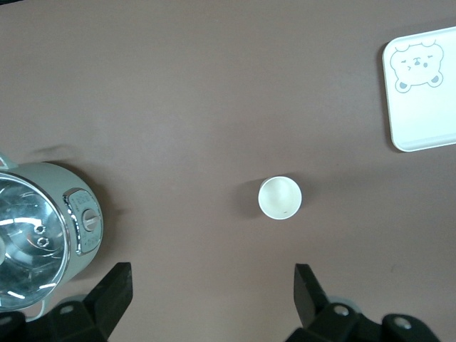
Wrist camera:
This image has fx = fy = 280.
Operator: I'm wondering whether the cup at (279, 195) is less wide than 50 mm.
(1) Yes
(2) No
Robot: (2) No
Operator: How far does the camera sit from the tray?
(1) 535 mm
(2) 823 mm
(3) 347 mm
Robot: (1) 535 mm
